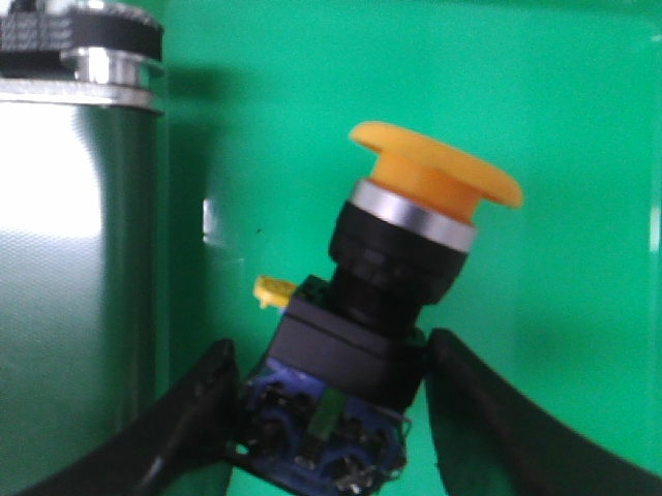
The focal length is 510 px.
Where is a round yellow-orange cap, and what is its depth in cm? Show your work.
Position in the image: (430, 173)
Endpoints: (355, 141), (508, 206)
Apparent size = √((508 - 355)² + (206 - 141)²) = 166 px
True size ≈ 3.7 cm
Depth = focal length × true size / apparent size = 510 × 3.7 / 166 = 11.4 cm
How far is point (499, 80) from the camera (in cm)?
22.9
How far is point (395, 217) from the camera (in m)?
0.10
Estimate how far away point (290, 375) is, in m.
0.11
